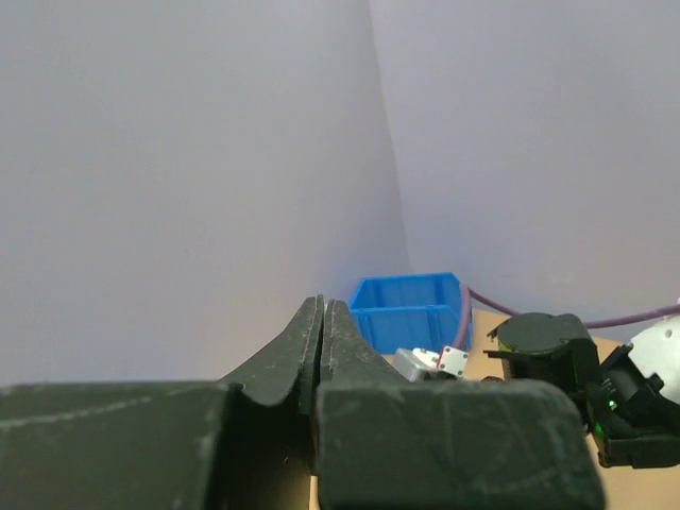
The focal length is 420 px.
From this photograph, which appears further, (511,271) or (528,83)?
(511,271)

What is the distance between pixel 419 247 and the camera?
1.04 metres

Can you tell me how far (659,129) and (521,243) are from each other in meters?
0.30

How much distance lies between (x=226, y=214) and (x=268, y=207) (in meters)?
0.08

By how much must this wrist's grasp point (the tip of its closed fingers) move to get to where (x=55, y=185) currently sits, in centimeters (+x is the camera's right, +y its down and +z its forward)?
(-36.7, -11.4, 38.5)

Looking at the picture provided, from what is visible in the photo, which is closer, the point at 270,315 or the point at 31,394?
the point at 31,394

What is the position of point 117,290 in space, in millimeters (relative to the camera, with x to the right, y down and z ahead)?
(-332, 44, 606)

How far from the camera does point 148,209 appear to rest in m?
0.62

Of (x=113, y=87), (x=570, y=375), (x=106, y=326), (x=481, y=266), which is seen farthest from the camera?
(x=481, y=266)

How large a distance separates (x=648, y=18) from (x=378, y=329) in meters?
0.64

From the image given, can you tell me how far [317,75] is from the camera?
0.79 metres

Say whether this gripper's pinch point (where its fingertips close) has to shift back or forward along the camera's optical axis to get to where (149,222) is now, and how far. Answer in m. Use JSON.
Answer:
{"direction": "forward", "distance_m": 0.473}

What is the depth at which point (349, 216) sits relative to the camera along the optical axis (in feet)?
2.97

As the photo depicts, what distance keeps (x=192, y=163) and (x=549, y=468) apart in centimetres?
69.5

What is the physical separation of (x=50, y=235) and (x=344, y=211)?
1.742ft

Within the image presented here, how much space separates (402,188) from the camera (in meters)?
1.00

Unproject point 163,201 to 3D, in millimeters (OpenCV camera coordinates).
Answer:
(-275, -91, 631)

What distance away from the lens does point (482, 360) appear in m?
0.77

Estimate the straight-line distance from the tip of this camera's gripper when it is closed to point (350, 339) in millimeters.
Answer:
48

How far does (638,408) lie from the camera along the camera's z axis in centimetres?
31.3

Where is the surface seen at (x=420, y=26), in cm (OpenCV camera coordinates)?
(15.1, -46.0, 80.8)

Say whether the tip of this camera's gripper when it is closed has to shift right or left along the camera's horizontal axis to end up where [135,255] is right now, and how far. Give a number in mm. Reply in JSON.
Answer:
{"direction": "left", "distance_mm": 304}

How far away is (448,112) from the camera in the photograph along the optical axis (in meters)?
0.84

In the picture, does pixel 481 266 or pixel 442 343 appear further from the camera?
pixel 481 266

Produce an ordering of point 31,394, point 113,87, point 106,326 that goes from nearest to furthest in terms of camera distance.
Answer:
point 31,394
point 113,87
point 106,326

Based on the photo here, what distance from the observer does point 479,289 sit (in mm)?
956

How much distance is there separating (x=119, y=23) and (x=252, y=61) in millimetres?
207
